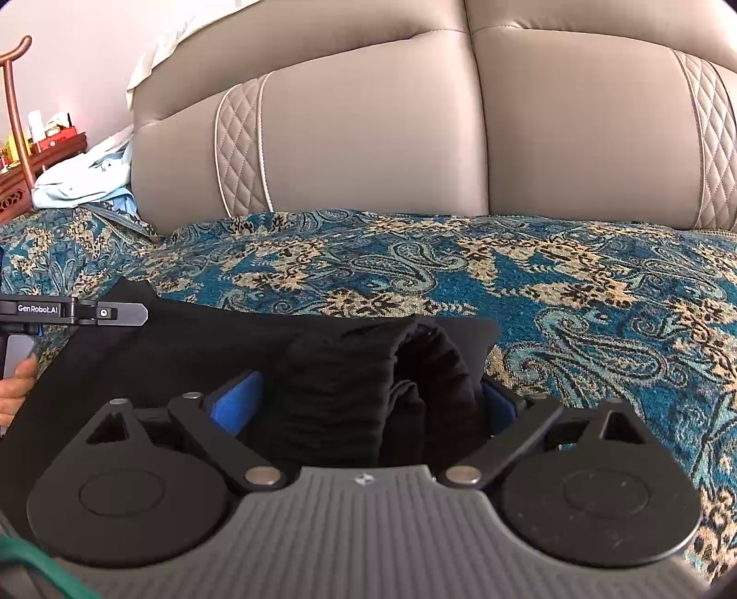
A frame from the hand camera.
How far is the spot at pixel (610, 453) from me, looking through this camera?
a. 3.1 centimetres b. 5.2 centimetres
b

what depth is the spot at pixel (523, 140) at
a. 34.0 centimetres b. 66.9 centimetres c. 47.7 centimetres
a

hey which is further back, the spot at pixel (241, 82) or the spot at pixel (529, 219)
a. the spot at pixel (241, 82) b. the spot at pixel (529, 219)
a

What depth would a depth sensor at the camera report for the spot at pixel (332, 490)?
a. 1.9 centimetres b. 3.2 centimetres c. 5.3 centimetres
c

